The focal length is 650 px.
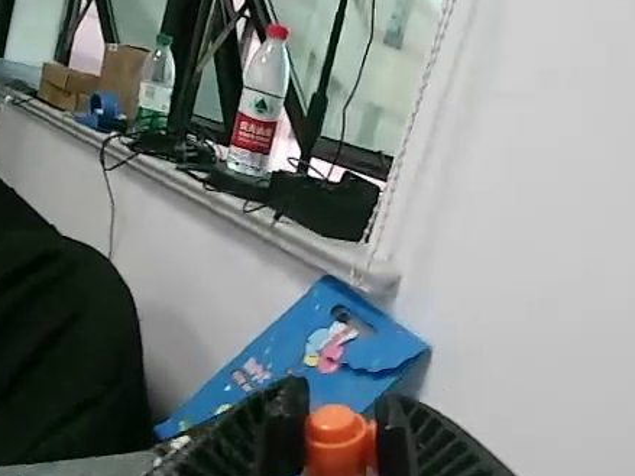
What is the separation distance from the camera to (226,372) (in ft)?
2.807

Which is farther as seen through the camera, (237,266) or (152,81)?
(152,81)

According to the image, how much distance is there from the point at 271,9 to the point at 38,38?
5.244 feet

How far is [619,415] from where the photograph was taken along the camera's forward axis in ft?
1.699

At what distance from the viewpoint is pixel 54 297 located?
41.69 inches

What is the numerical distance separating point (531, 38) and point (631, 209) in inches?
9.58

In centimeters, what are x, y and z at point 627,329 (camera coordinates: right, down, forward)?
(26.5, 7.8, 53.4)

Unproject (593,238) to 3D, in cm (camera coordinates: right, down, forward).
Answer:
(25.6, -0.1, 58.5)

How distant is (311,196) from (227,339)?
11.61 inches

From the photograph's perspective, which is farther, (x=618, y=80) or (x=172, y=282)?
(x=172, y=282)

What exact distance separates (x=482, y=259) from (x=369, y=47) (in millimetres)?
985

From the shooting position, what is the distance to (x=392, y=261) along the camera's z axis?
0.800 m

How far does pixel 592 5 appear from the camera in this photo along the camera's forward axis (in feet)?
2.146

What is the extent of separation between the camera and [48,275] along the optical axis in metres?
1.076

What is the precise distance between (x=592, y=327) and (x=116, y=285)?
757 millimetres

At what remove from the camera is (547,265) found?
0.617 meters

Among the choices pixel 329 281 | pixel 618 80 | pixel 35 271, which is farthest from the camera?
pixel 35 271

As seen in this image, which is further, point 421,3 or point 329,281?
point 421,3

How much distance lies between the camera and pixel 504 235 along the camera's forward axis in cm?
66.9

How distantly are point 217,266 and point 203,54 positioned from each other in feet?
3.333

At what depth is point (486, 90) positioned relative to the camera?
0.743 metres

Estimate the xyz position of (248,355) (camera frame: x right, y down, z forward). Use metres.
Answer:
(-0.091, 0.154, 0.863)

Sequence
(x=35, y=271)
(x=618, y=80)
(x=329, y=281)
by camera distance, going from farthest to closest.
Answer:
(x=35, y=271), (x=329, y=281), (x=618, y=80)
